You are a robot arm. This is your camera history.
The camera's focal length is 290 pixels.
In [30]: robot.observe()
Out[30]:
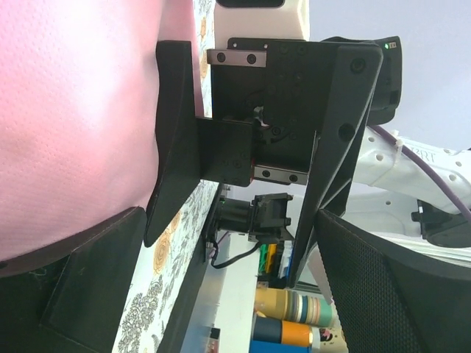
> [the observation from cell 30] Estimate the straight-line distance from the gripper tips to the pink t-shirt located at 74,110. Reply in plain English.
My estimate: 8.4 centimeters.
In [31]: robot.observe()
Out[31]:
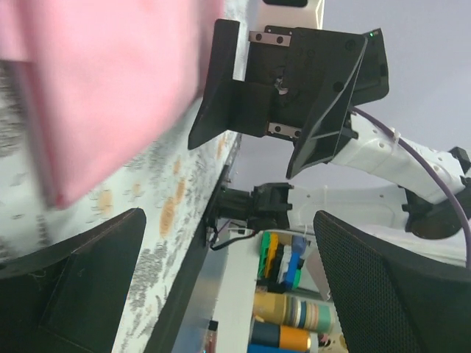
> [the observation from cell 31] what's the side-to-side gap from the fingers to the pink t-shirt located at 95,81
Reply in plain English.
Approximately 5.5 centimeters to the left.
